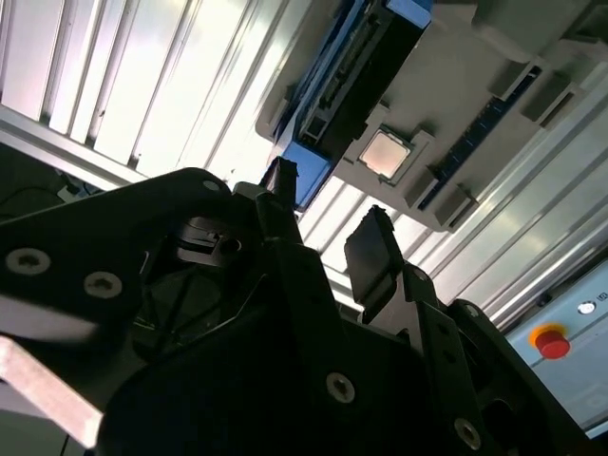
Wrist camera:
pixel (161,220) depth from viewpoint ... 3.4 inches.
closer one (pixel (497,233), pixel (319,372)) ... Pixel (319,372).
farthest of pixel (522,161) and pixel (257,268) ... Pixel (522,161).
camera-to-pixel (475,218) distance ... 14.5 inches.
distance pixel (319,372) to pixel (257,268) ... 1.5 inches.
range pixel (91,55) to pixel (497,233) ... 15.8 inches.
